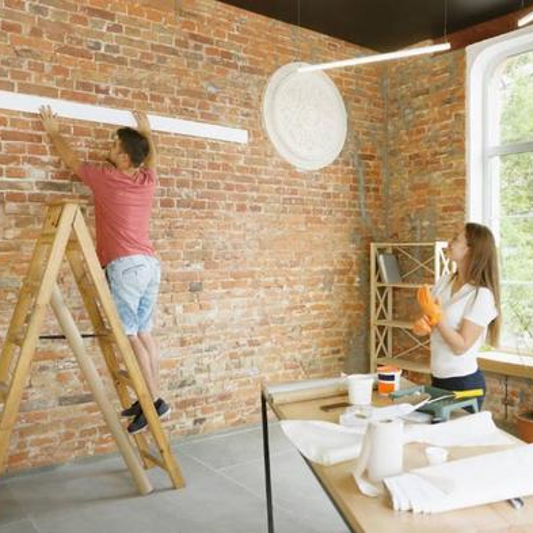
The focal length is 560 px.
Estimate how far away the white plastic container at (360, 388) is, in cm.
231.2
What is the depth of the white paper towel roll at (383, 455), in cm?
152.8
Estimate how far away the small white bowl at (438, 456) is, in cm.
161.9
